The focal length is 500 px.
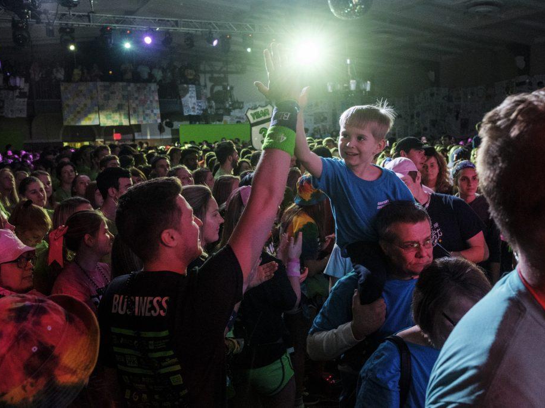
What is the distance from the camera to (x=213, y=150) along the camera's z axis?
527 inches

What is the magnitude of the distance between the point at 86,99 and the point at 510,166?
26.0 m

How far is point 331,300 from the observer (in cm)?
229

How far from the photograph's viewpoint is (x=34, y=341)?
111 centimetres

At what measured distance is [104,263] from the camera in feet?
9.69

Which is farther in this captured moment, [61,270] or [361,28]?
[361,28]

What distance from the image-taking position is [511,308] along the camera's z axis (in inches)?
34.3

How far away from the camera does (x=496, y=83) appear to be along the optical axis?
21725 millimetres

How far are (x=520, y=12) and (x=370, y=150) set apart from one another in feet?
53.5

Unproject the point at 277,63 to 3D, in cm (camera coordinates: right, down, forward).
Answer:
(2, -44, 158)

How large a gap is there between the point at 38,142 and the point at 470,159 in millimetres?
24500

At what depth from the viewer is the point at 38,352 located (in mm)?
1108

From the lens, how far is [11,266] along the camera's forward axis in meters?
2.75

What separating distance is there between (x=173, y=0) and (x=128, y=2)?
150 centimetres

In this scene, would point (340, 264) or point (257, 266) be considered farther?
point (340, 264)

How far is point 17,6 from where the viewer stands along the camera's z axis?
1027 centimetres

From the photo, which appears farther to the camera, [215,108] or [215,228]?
[215,108]

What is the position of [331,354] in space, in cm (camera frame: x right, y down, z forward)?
(25, 64, 212)

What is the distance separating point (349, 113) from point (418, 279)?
1.41m

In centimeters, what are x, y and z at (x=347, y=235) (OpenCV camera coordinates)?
(40, 17, 266)

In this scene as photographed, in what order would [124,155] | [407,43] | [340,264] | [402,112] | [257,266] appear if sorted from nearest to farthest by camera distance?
[257,266] < [340,264] < [124,155] < [407,43] < [402,112]

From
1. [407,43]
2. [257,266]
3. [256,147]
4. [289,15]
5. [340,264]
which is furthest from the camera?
[407,43]

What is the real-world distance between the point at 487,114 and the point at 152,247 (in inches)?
43.6
